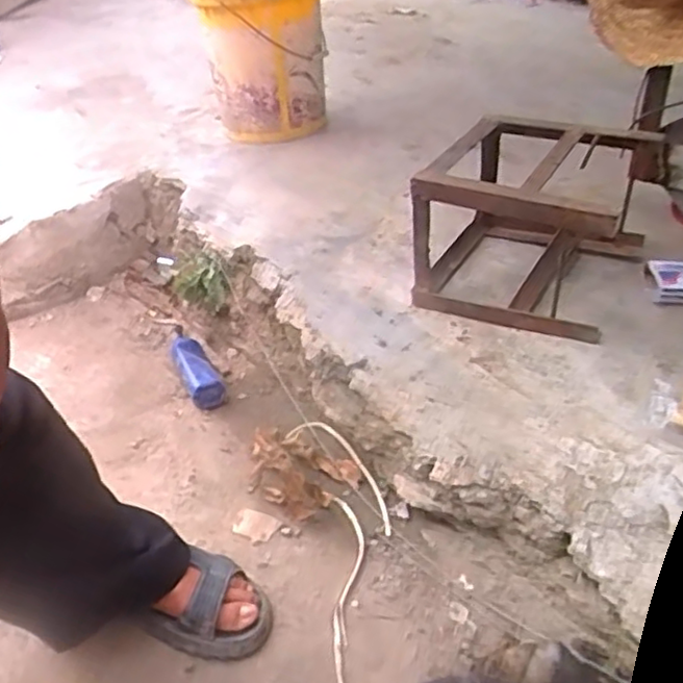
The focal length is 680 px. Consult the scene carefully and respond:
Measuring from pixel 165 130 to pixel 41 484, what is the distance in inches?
53.72

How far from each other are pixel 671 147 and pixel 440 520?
770 millimetres

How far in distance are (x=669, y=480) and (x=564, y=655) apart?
0.237 m

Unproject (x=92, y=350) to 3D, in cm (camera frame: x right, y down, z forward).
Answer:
(-51.4, 1.8, 140.5)

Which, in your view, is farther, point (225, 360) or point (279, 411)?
point (225, 360)

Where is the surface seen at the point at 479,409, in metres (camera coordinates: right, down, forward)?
(0.190, 0.094, 0.937)

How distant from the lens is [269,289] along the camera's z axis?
1265 mm

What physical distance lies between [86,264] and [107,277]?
0.077 metres

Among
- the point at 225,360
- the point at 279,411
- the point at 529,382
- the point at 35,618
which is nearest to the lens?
the point at 35,618

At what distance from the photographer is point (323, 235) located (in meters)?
1.324

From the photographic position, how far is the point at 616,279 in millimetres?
1107

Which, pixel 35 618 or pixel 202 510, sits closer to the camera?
pixel 35 618

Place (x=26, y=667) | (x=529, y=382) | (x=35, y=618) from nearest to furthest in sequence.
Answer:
1. (x=35, y=618)
2. (x=26, y=667)
3. (x=529, y=382)

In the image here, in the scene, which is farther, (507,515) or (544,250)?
(544,250)

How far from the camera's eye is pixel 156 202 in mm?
1602

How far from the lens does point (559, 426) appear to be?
886mm

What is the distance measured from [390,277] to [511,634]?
59.3 cm

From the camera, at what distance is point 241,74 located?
1617mm

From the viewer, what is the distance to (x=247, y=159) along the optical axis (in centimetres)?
166.8

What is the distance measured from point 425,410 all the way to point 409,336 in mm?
136

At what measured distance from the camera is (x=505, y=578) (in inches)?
35.39

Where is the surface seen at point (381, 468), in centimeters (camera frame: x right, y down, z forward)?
(6.1, 19.3, 104.3)

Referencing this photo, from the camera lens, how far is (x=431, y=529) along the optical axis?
3.211 ft
